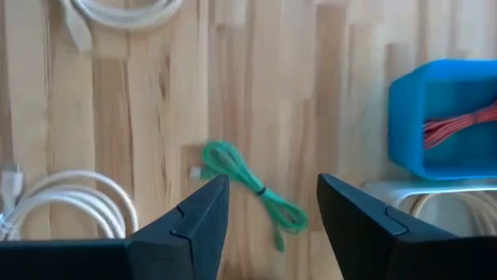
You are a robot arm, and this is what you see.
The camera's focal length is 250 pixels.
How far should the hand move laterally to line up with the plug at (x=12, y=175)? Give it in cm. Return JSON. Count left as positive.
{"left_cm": 29.1}
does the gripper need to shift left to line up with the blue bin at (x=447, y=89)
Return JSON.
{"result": false}
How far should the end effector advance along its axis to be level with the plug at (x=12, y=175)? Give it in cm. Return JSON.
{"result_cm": 16.1}
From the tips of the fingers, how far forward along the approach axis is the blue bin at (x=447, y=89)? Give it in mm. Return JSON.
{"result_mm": 226}
